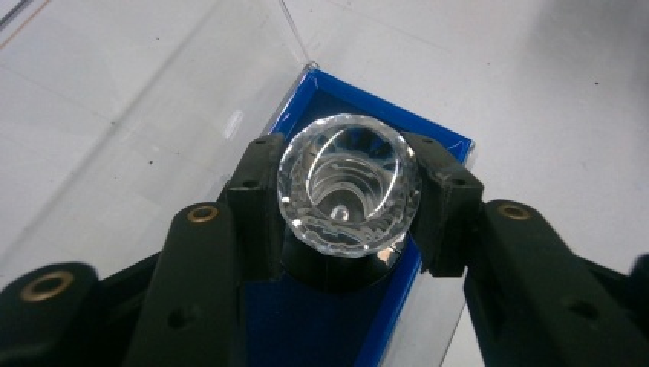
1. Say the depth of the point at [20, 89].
170 millimetres.
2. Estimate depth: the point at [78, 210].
152 millimetres.
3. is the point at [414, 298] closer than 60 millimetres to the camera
No.
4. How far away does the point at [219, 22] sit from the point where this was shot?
185 millimetres.
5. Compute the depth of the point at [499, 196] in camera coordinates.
158 millimetres.
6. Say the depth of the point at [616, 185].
161 millimetres.
